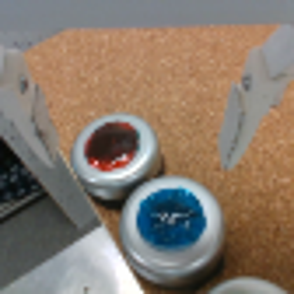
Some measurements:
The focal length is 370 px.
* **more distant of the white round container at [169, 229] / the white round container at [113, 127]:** white round container at [113, 127]
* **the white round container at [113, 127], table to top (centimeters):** 4
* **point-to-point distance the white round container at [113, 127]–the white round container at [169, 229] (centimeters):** 10
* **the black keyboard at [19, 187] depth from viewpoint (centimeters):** 195
